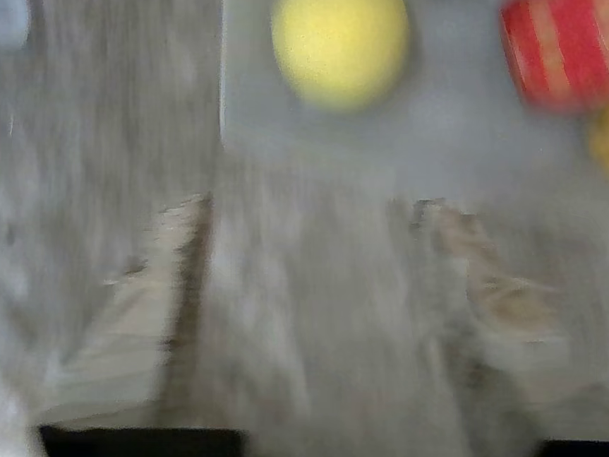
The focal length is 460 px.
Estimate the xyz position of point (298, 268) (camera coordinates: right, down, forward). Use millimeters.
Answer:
(-6, 30, 340)

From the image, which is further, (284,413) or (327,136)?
(284,413)

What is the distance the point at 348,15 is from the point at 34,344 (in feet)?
1.645

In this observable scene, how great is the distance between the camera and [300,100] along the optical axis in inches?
11.06

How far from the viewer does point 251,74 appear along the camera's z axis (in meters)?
0.282

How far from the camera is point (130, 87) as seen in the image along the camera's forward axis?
0.311 m

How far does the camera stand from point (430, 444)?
1.263 feet

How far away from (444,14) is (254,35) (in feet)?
0.351

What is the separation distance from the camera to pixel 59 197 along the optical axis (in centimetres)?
38.0

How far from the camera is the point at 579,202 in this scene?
26.2 centimetres

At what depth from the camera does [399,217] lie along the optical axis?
29.8 centimetres

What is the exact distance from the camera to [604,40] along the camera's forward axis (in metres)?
0.186

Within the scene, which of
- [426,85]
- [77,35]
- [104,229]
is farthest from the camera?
[104,229]

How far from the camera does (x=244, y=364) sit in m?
0.407

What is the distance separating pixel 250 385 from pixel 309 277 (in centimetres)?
14.4

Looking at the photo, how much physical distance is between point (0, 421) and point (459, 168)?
2.332 feet

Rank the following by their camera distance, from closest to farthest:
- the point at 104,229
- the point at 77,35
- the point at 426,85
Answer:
the point at 426,85
the point at 77,35
the point at 104,229

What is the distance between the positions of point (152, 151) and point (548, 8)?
0.254 meters

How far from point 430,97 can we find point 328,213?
0.322 ft

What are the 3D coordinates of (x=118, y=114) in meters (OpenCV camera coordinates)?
(-0.136, -0.083, 0.324)

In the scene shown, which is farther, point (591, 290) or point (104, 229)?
point (104, 229)

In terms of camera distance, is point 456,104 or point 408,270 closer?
point 456,104

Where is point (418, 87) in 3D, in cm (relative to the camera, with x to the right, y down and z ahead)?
(6.2, -7.8, 25.6)
